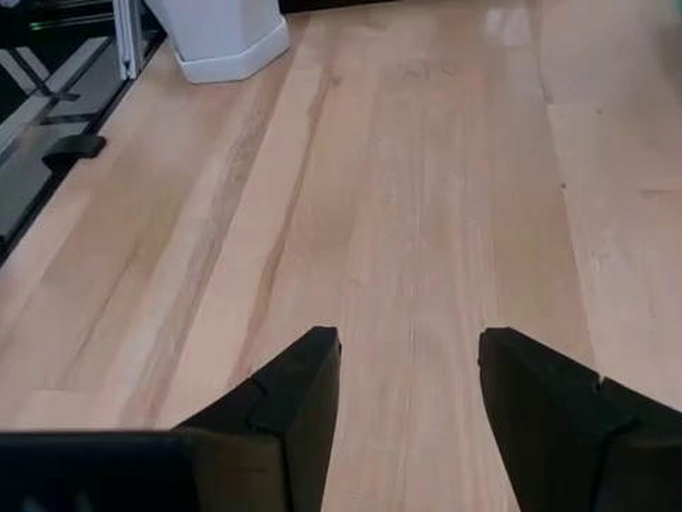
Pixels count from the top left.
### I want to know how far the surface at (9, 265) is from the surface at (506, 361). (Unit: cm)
40.6 cm.

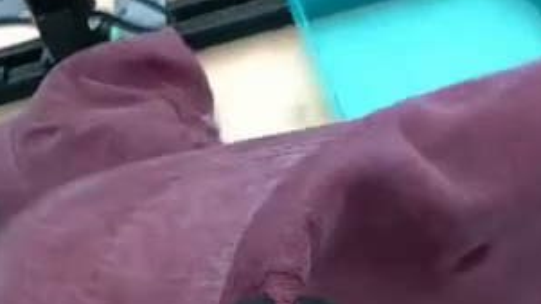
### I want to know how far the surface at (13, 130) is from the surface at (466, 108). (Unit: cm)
31.4 cm.

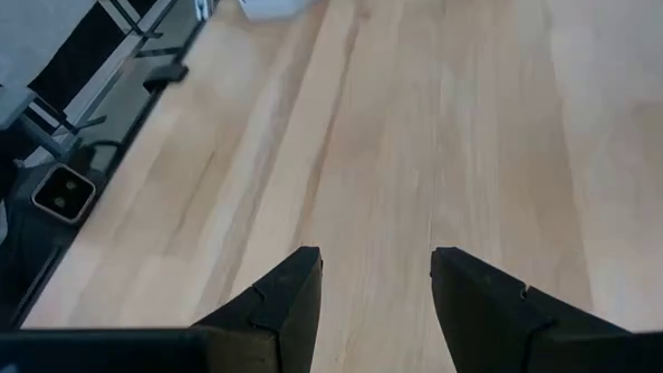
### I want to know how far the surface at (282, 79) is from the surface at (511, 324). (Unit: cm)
36.9 cm.

